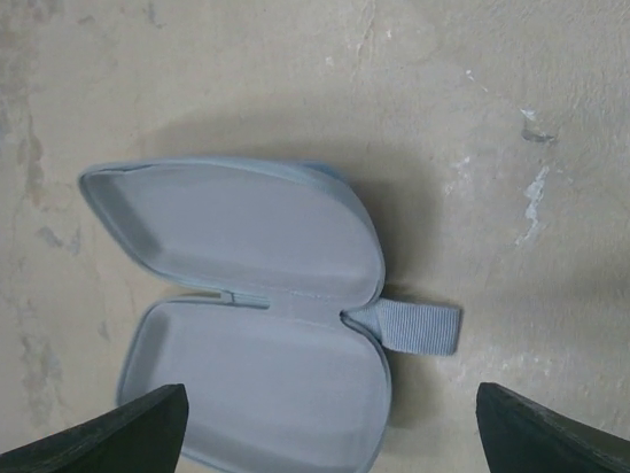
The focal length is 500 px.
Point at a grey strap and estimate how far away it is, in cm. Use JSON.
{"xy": [413, 327], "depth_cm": 21.6}
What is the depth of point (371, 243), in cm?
21.1
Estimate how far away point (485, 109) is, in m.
0.187
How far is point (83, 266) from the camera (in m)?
0.387
